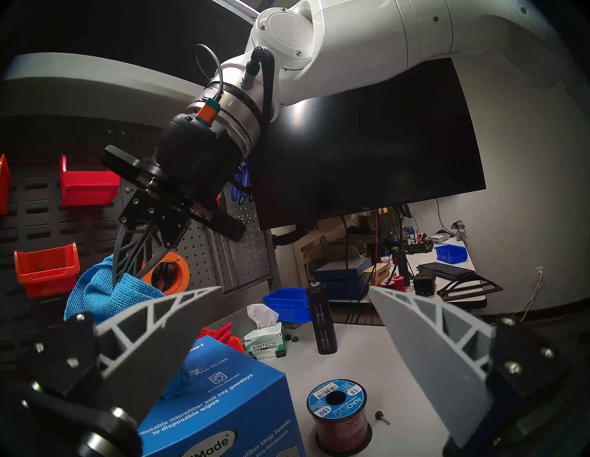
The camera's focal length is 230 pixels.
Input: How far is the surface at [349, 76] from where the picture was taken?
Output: It's about 20.9 cm away.
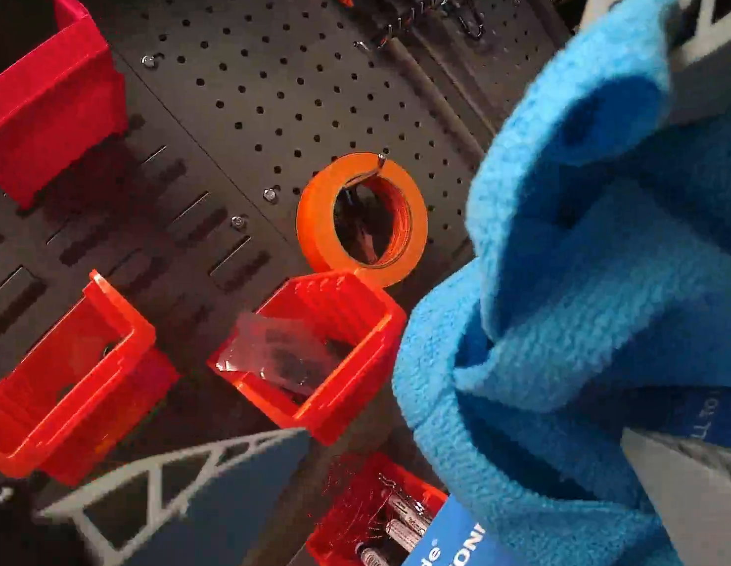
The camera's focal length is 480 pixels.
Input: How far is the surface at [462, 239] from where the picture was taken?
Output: It's about 52.7 cm away.
